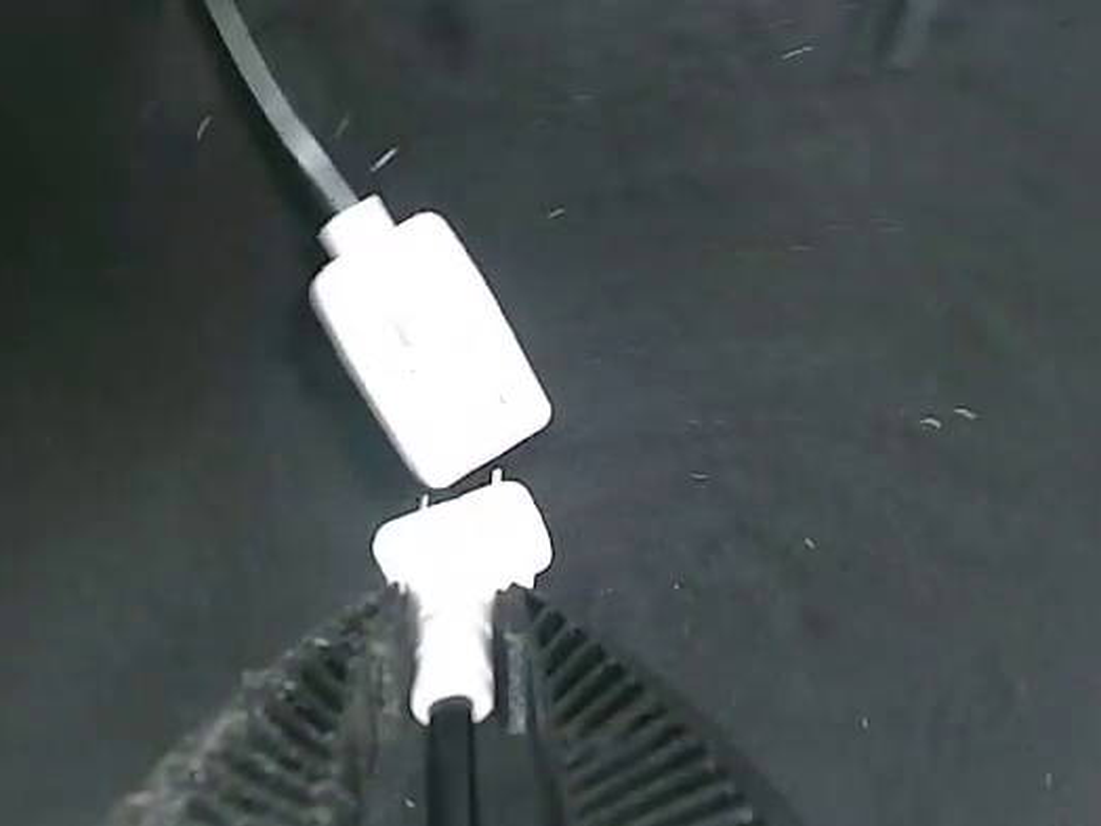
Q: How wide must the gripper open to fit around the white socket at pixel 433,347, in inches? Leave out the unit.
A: 1.3
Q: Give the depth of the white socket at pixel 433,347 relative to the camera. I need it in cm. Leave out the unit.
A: 19.0
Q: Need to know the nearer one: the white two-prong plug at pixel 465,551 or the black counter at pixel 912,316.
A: white two-prong plug
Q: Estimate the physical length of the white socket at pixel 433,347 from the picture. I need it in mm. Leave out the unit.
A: 57
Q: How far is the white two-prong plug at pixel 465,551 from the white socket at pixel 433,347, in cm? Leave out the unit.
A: 6.5
